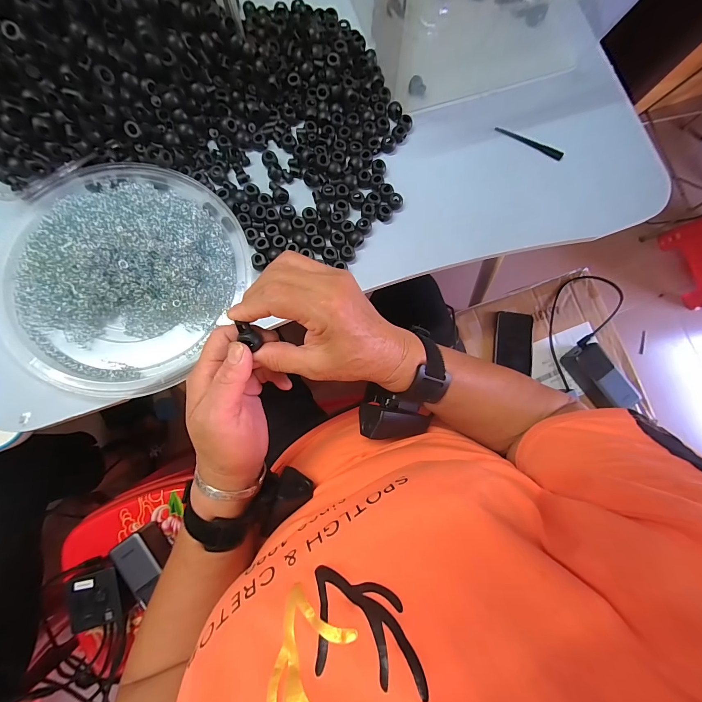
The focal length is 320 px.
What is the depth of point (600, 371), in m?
0.563
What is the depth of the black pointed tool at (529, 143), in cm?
39.0
